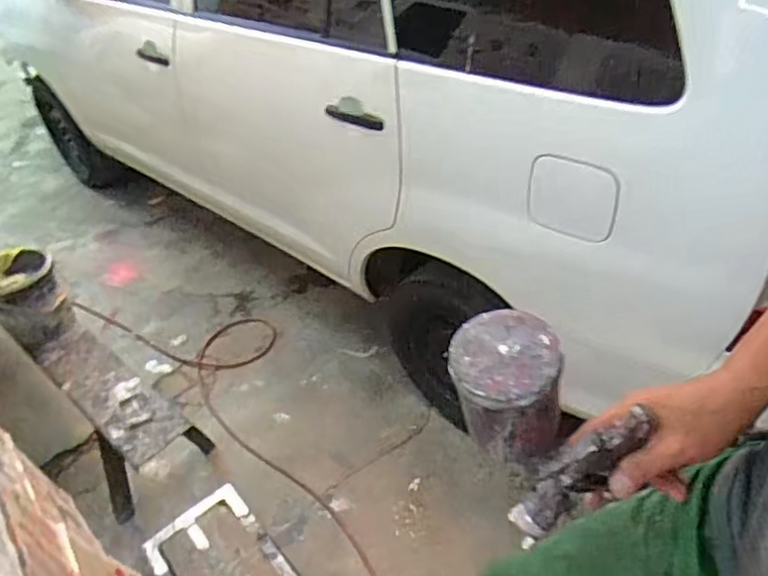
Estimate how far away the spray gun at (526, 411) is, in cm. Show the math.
Endpoints: (452, 337), (602, 487)
Real span ≈ 16.0 cm
Apparent span = √((602 − 452)² + (487 − 337)²) = 212 px
Focal length ≈ 610 px
Distance from the camera = focal length × real span / apparent span = 610 × 16.0 / 212 = 46.0 cm
